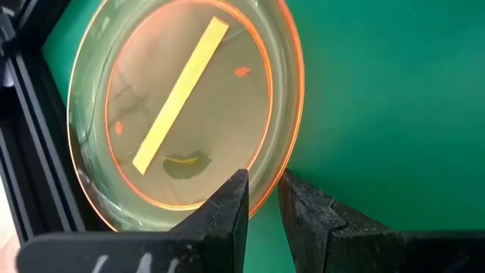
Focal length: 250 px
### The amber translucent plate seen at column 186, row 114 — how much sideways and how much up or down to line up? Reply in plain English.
In the wrist camera view, aligning the jaws with the amber translucent plate seen at column 186, row 114 takes a move of 4.3cm left and 2.2cm up.

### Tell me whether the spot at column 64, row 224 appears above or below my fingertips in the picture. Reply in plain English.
In the picture, the spot at column 64, row 224 is below the fingertips.

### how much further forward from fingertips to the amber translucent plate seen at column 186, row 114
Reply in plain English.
In the pointing direction, the distance still to close between the jaws and the amber translucent plate seen at column 186, row 114 is 3.5cm.

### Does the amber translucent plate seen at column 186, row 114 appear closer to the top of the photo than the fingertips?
Yes.

